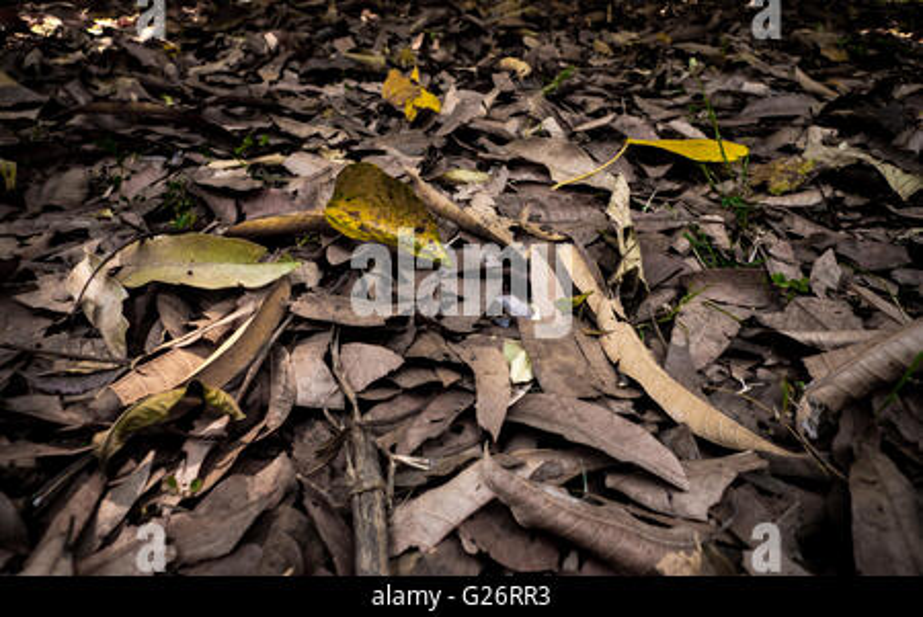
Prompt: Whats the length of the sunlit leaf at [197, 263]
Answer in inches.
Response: 5.4

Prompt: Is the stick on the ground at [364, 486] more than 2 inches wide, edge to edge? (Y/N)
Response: N.

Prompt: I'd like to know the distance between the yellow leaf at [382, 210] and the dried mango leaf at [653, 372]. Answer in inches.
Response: 9.1

